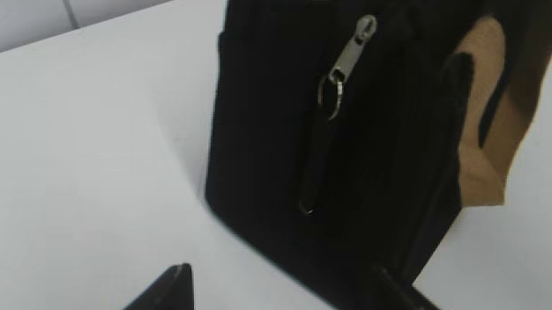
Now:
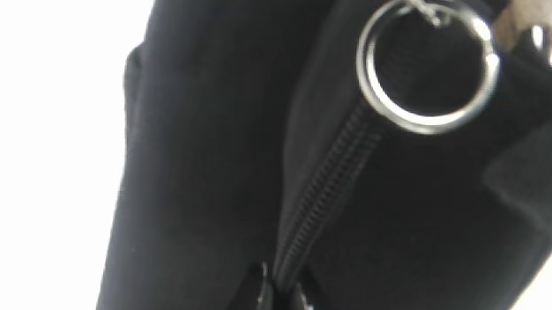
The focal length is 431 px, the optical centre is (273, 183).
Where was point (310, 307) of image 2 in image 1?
on the gripper
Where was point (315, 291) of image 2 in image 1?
on the gripper
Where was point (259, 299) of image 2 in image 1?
on the gripper
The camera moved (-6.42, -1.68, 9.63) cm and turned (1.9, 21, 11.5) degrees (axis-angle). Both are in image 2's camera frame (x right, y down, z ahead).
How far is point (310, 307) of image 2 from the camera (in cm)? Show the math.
Same point in image 1: it moves with the camera, so can't triangulate
Depth ≈ 9.2 cm
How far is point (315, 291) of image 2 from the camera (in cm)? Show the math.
Same point in image 1: it moves with the camera, so can't triangulate
Depth ≈ 9.9 cm
